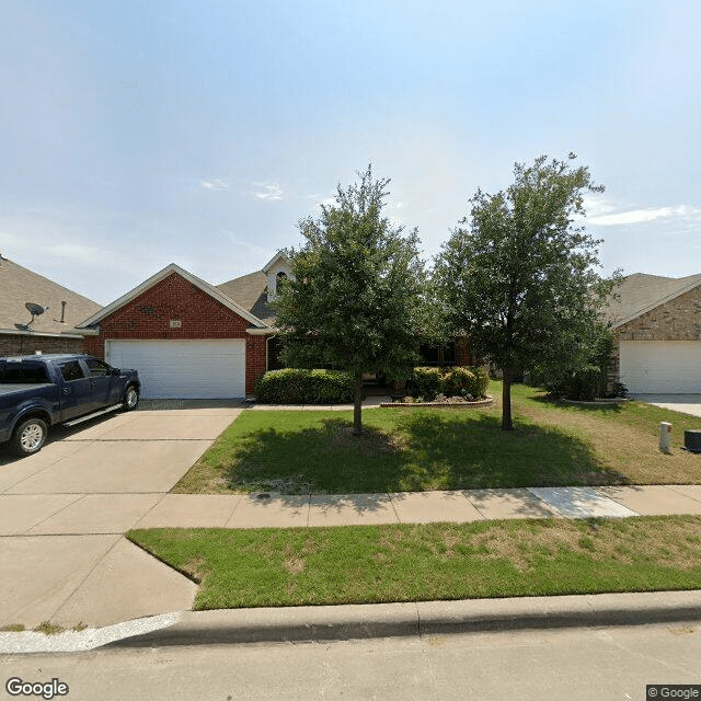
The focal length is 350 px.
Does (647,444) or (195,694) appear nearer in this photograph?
(195,694)

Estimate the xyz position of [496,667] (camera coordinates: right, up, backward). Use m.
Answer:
(1.13, -2.45, -2.73)

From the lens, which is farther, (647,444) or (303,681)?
(647,444)

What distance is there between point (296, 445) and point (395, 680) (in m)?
5.48

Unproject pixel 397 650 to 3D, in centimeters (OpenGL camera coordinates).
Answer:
(38, -247, -291)

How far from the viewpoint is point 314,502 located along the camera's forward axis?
210 inches

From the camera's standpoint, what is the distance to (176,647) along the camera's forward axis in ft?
9.58

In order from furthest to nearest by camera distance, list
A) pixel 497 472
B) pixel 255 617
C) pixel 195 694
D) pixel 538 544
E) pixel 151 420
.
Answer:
1. pixel 151 420
2. pixel 497 472
3. pixel 538 544
4. pixel 255 617
5. pixel 195 694

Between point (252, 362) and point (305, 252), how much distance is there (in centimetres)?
639

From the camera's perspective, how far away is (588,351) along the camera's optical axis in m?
8.13

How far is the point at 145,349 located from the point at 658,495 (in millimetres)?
15005

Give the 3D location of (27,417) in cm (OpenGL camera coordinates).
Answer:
(-671, -140, -734)

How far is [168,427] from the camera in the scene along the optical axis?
938 centimetres

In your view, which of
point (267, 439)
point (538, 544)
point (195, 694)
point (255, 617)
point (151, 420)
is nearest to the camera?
point (195, 694)

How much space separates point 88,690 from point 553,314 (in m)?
8.96

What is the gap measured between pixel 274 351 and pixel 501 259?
378 inches

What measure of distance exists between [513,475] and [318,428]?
185 inches

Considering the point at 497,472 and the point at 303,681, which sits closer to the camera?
the point at 303,681

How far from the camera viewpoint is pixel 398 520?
4766 mm

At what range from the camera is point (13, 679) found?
2.60 meters

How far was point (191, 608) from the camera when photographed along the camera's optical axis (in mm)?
3170

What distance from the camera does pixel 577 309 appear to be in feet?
26.3

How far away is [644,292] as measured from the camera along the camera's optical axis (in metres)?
16.9
